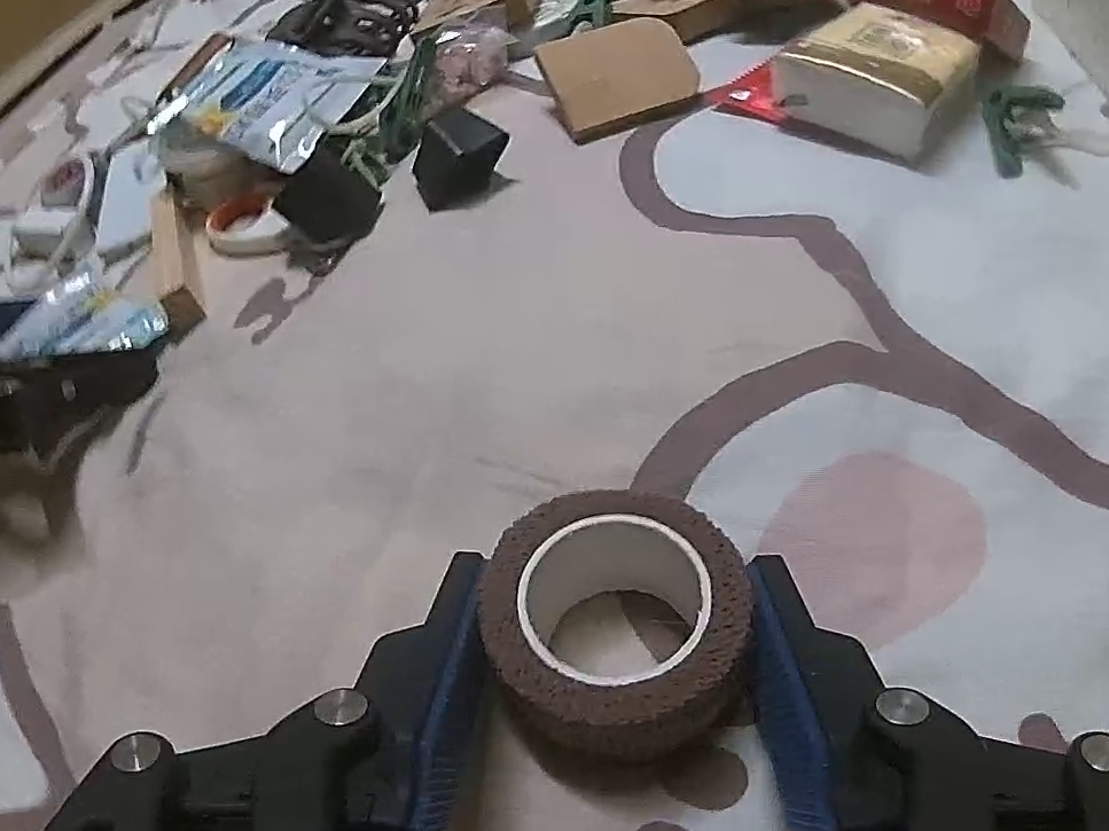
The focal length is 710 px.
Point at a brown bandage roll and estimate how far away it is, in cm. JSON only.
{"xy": [585, 543], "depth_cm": 11.3}
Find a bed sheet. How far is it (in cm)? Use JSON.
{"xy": [1012, 439], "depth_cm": 13.4}
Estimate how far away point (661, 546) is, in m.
0.112
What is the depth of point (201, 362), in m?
0.191
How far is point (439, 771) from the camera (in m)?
0.074
